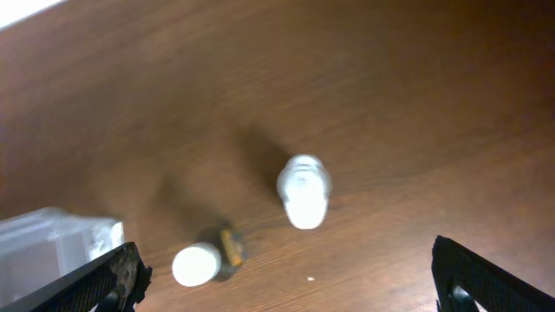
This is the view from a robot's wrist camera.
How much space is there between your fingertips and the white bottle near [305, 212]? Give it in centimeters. 13.1 cm.
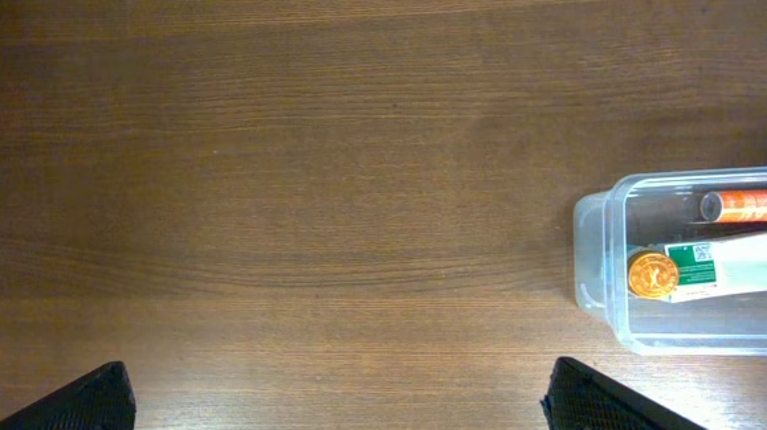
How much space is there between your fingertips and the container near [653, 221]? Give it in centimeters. 42.7 cm.
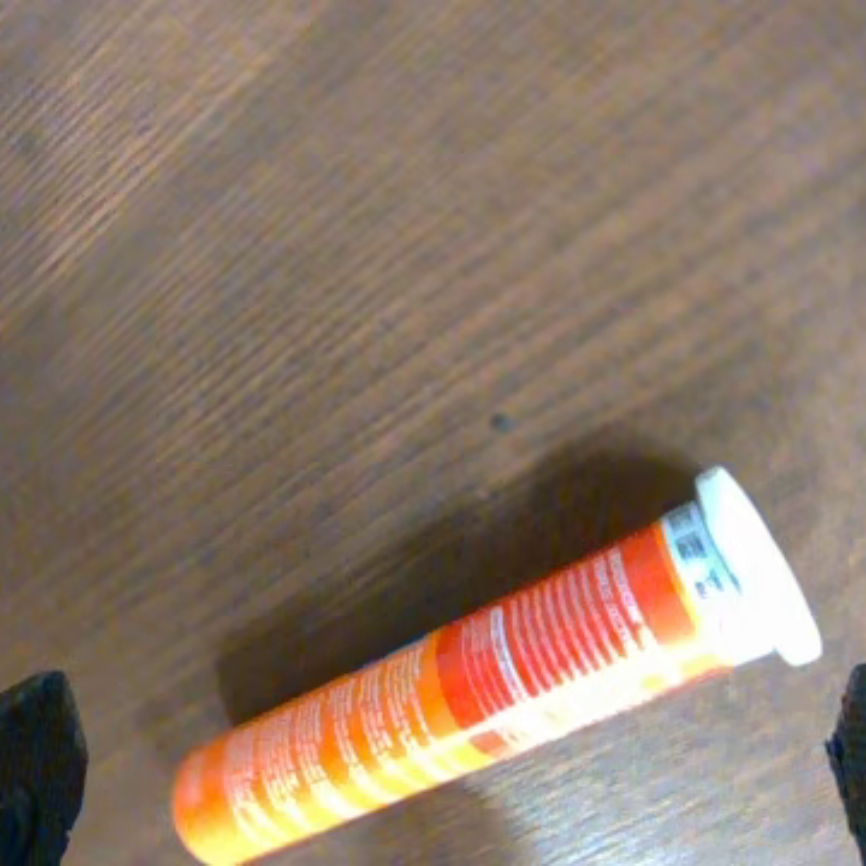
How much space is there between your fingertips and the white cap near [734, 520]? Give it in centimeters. 6.0 cm.
